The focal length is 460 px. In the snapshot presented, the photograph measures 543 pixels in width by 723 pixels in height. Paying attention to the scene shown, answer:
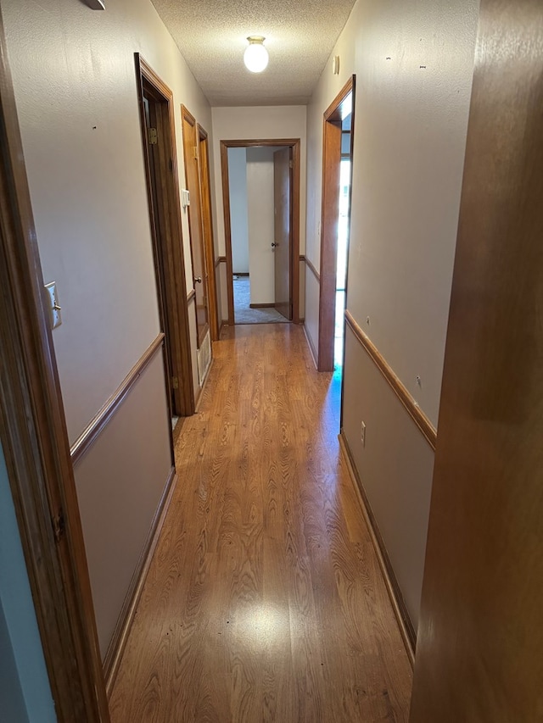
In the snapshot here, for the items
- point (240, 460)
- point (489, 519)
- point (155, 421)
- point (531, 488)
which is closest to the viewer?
point (531, 488)

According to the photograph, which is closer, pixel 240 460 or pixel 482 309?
pixel 482 309

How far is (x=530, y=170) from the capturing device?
60 centimetres

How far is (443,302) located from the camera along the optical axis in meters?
1.26

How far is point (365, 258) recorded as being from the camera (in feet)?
7.35

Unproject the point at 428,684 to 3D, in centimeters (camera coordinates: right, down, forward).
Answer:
(36, 73, 104)

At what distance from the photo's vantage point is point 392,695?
1.45 meters

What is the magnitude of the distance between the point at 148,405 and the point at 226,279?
366cm

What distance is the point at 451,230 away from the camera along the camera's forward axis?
3.88 ft

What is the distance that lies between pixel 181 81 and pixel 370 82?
1.63m

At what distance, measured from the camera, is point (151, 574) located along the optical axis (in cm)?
194

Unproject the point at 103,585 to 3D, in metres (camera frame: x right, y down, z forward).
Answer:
(-0.54, 0.72, 1.49)

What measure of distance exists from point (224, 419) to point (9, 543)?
243 cm

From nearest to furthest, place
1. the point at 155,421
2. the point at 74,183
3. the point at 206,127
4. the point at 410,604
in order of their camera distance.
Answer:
the point at 74,183, the point at 410,604, the point at 155,421, the point at 206,127

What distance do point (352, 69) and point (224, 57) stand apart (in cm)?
124

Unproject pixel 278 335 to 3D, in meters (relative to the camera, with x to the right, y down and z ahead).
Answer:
(0.08, -0.30, 5.30)

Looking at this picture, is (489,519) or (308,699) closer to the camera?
(489,519)

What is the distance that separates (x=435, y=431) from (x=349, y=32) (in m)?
2.33

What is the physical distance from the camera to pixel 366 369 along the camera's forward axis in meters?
2.25

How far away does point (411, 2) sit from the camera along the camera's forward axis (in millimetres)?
1461

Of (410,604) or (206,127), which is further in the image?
(206,127)

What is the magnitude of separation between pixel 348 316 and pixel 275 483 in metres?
1.04

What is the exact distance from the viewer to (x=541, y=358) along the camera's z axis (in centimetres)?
59
